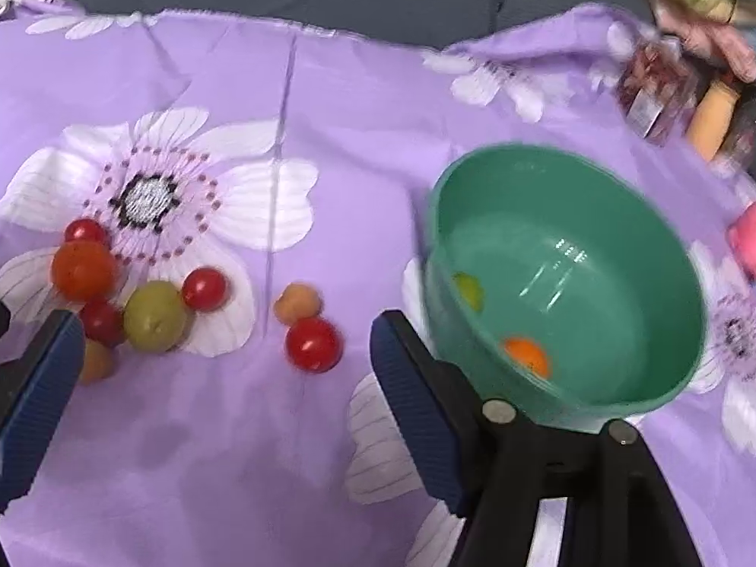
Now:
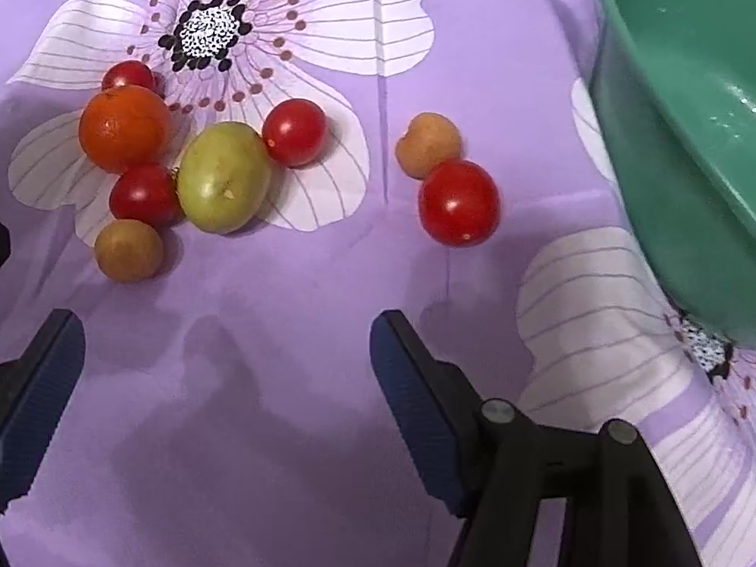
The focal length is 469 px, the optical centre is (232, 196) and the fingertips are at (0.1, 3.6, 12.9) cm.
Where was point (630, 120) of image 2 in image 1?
[441, 293]
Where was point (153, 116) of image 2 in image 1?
[105, 267]
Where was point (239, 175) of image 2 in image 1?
[165, 318]
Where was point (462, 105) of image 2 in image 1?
[325, 275]
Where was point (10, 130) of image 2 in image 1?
out of view
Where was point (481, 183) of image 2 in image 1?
[329, 333]
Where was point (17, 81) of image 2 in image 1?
out of view
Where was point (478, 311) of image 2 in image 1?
[320, 415]
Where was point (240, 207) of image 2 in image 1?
[165, 339]
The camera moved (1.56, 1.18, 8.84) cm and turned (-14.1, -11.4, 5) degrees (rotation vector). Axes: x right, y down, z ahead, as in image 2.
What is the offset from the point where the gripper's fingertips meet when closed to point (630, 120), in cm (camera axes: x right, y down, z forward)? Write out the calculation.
In image 1: (441, 293)
Lens distortion: too large to triangulate
Depth: about 11.2 cm
Right of the camera: about 13.2 cm
Down from the camera: about -2.5 cm
From the fingertips = (right, down, depth) - fingertips = (13.2, -2.5, 11.2) - (0.1, 3.6, 12.9) = (13.1, -6.1, -1.7) cm
If I closed now, would that point be between the fingertips? no
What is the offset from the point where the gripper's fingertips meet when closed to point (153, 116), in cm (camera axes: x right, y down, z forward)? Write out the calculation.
In image 1: (105, 267)
Lens distortion: small
Corrected for the turn = (105, 267) rotated by (14.1, 11.4, -5) degrees = (204, 157)
Parallax in x = 204 - 153 = 51 px
Pixels from centre = 204 - 232 = -28 px
Depth = (focal length * move right - pixels from centre * move ahead) / parallax = (469 * 1.56 - (-28) * 8.84) / 51 = (731.64 - (-247.52)) / 51 = 979.16 / 51 = 19.2 cm
Right of the camera = (x - centre x) * depth / focal length = (153 - 232) * 19.2 / 469 = -3.2 cm
Down from the camera = (y - centre y) * depth / focal length = (116 - 196) * 19.2 / 469 = -3.3 cm
From the fingertips = (right, down, depth) - fingertips = (-3.2, -3.3, 19.2) - (0.1, 3.6, 12.9) = (-3.3, -6.9, 6.3) cm
If I closed now, would that point be between the fingertips? no
